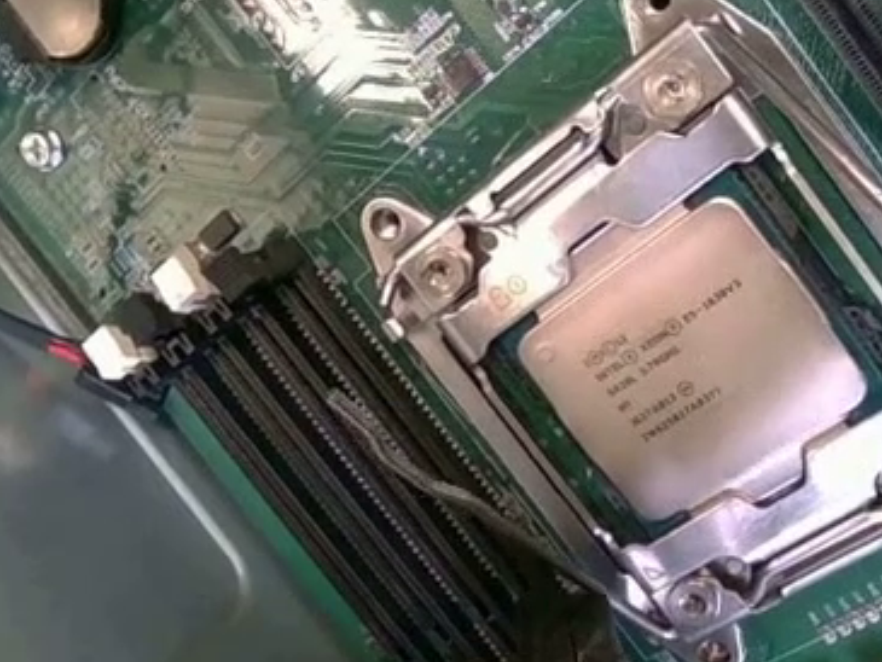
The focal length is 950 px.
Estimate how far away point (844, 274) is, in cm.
14.1
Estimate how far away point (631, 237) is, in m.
0.15
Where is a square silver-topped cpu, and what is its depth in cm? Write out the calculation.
Location: (687, 361)
Edges: (597, 243), (785, 485)
Span in pixels = sqrt((785 - 597)^2 + (485 - 243)^2) = 306 px
Actual span: about 4.8 cm
Distance = focal length * actual span / span in pixels = 950 * 4.8 / 306 = 14.9 cm
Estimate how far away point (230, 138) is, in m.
0.17
